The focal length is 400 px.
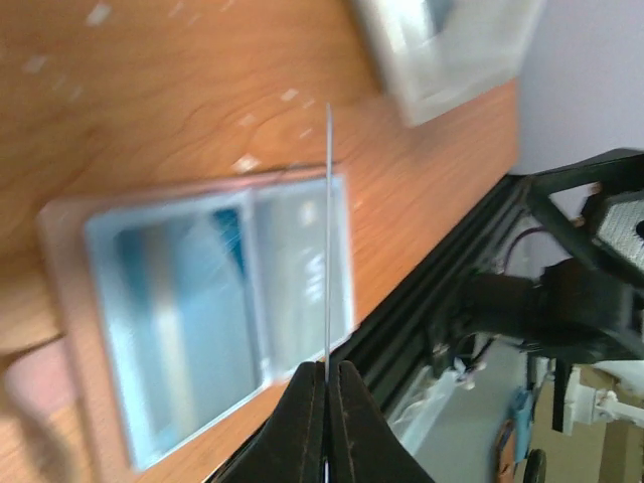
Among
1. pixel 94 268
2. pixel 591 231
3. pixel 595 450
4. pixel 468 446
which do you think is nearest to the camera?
pixel 94 268

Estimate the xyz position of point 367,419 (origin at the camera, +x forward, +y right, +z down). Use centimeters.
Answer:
(6.5, 0.8, 2.9)

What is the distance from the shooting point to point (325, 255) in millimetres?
214

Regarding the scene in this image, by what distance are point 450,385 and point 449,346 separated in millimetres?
59

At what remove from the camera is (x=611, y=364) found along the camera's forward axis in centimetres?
32.7

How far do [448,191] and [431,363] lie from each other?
161 mm

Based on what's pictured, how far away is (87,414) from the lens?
0.133 meters

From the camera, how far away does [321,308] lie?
0.214 m

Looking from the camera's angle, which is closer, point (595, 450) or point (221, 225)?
point (221, 225)

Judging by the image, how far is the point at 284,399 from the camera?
72mm

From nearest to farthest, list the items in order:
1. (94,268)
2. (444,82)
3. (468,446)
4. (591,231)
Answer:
(94,268) → (591,231) → (444,82) → (468,446)

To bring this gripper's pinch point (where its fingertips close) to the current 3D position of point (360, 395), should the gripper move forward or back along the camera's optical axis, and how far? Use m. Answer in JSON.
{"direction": "back", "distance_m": 0.022}

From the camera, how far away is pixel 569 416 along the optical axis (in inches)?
44.84

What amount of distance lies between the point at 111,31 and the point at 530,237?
26.78 inches

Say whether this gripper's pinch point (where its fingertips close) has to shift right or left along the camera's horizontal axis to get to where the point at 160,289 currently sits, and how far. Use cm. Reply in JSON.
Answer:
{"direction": "left", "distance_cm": 5.8}

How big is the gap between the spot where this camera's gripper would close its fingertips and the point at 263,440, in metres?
0.038

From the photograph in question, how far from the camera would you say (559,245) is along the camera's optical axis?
0.208 metres

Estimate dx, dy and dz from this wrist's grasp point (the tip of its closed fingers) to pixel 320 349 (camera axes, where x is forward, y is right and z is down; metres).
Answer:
(0.121, 0.000, 0.024)

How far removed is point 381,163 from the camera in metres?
0.273

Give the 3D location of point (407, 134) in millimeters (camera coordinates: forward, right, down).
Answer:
(299, 67, -82)

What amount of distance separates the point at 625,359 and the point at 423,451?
18.9 centimetres

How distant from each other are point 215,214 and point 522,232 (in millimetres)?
587

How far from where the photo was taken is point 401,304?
1.047ft

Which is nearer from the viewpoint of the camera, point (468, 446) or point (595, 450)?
point (468, 446)

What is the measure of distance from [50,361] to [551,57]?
2.142 feet

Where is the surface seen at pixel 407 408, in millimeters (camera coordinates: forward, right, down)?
(331, 75, 140)

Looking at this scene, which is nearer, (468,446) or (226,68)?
(226,68)
